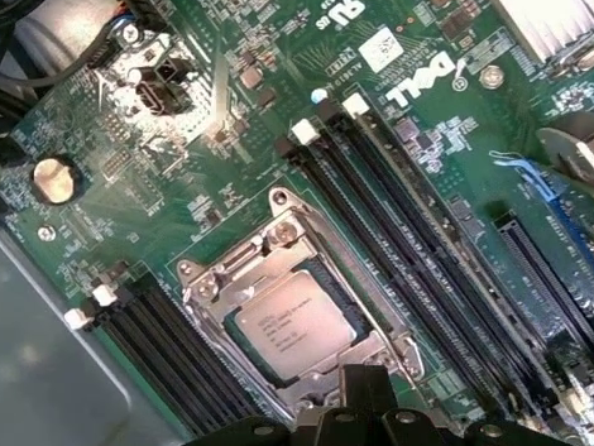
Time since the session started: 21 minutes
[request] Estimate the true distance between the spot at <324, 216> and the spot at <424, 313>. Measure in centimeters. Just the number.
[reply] 5.8
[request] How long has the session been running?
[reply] The session has been running for 21 minutes.
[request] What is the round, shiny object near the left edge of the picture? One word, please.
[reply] Battery
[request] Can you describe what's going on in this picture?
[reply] The photo looks down at a green circuit board inside a computer, with a processor held in a metal frame and long dark memory slots on both sides of it. There is a round coin cell battery on the left and some cables near the edges. Part of a black gripper reaches in from the bottom.
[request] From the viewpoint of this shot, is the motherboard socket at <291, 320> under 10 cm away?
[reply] no
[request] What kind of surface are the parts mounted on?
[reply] A green circuit board
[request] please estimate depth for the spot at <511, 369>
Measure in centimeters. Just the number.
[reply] 20.0
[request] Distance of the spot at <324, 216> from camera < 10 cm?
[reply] no
